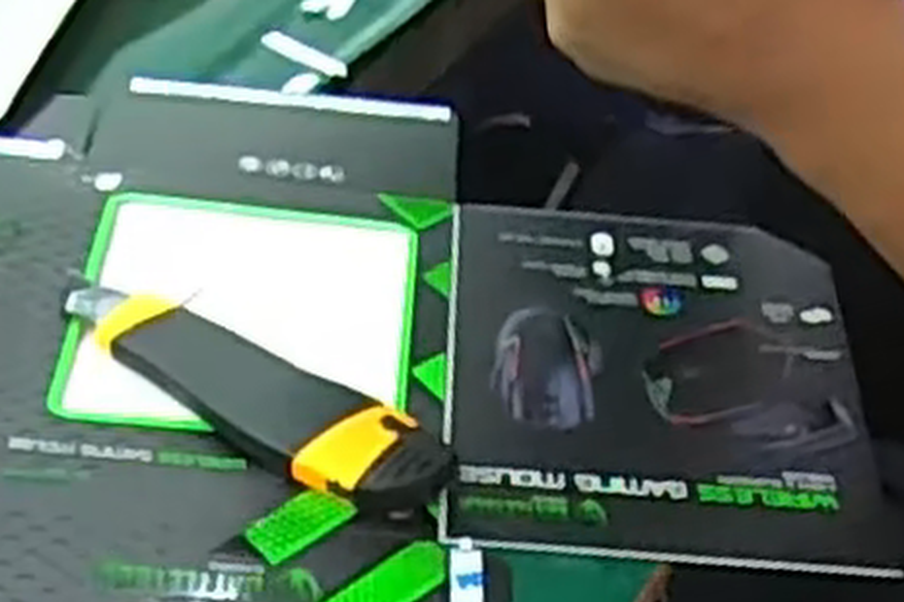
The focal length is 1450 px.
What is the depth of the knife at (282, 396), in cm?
51.8
